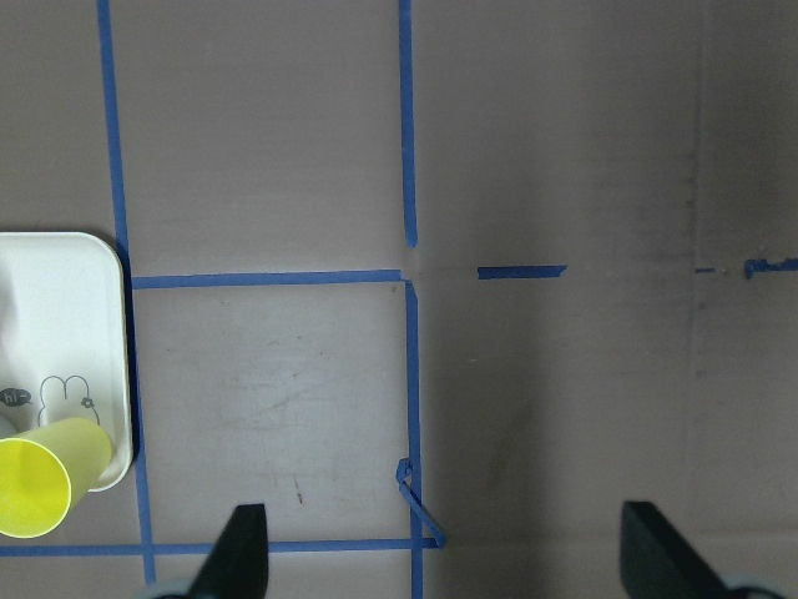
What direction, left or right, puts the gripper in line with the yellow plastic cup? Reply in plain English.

In the photo, the yellow plastic cup is found to the left of the gripper.

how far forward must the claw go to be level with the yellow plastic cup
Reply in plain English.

The along-axis distance from the fingertips to the yellow plastic cup works out to 30 cm.

